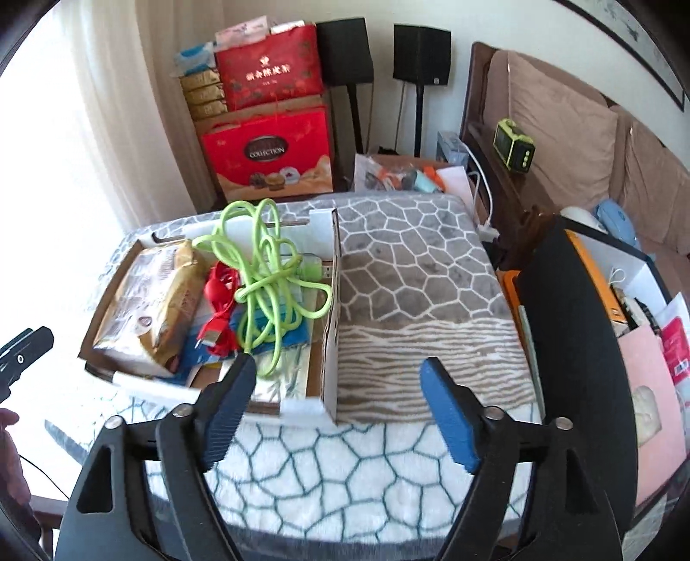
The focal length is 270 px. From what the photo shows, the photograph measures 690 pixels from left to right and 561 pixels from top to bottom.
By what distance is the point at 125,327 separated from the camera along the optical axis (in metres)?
0.185

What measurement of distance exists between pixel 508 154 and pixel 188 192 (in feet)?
2.654

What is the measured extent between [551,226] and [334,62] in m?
0.688

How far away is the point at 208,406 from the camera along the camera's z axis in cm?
7.1

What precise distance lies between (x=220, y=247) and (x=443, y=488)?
0.247 meters

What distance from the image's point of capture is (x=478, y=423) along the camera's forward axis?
6.5 cm

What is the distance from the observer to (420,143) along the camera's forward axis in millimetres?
876

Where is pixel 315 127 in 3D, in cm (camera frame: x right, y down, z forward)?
(-5.4, -38.5, 56.0)

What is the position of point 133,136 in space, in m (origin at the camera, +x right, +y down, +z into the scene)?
(-0.442, -0.326, 0.378)

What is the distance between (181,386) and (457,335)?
0.825 ft

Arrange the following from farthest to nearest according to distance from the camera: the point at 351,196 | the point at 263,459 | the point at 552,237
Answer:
the point at 351,196
the point at 552,237
the point at 263,459

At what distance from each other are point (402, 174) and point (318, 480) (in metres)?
0.723

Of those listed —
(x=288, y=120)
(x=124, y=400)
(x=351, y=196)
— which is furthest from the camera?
(x=288, y=120)

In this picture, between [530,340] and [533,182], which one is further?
[533,182]

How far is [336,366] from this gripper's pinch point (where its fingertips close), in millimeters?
68

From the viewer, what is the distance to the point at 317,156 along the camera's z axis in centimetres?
62.7

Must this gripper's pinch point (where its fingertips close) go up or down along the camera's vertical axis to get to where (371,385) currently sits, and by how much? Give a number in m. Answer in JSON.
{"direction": "down", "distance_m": 0.041}

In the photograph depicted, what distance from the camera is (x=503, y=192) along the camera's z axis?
48.3 centimetres

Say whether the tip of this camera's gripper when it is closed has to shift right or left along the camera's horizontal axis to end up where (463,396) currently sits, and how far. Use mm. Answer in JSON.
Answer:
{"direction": "right", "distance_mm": 42}

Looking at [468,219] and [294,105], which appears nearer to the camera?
[468,219]

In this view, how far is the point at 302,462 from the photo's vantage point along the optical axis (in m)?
0.161

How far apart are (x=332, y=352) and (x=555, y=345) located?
0.230 meters

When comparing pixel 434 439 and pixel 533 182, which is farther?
pixel 533 182

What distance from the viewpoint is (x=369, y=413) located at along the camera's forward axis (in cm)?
18.4

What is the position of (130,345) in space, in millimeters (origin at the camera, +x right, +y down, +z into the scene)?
(-174, 49, 170)

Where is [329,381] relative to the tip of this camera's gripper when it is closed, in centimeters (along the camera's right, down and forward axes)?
(-0.6, 2.2, 2.8)

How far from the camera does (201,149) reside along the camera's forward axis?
0.655m
